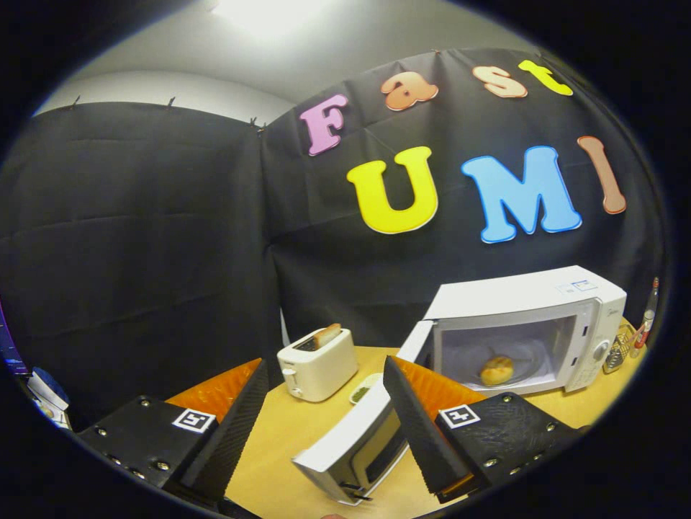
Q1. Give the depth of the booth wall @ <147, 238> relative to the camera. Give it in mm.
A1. From the viewpoint of this photo, the booth wall @ <147, 238> is 571 millimeters away.

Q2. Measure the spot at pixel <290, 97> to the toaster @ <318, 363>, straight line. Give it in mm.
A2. Between the spot at pixel <290, 97> and the toaster @ <318, 363>, the distance is 2715 millimeters.

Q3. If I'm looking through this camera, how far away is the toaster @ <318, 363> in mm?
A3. The toaster @ <318, 363> sits 461 millimeters from the camera.

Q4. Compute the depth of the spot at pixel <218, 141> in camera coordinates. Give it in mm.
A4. Measured from the camera, the spot at pixel <218, 141> is 825 millimeters away.

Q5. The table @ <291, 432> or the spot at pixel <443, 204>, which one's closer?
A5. Of the two, the spot at pixel <443, 204> and the table @ <291, 432>, the one nearest the camera is the table @ <291, 432>.

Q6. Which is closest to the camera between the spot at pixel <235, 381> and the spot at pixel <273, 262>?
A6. Comparing how far the spot at pixel <235, 381> and the spot at pixel <273, 262> are from the camera, the nearer is the spot at pixel <235, 381>.

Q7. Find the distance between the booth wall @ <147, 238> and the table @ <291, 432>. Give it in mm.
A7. The Euclidean distance from the booth wall @ <147, 238> to the table @ <291, 432> measures 773 millimeters.

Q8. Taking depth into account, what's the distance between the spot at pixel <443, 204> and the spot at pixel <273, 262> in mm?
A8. Between the spot at pixel <443, 204> and the spot at pixel <273, 262>, the distance is 745 millimeters.

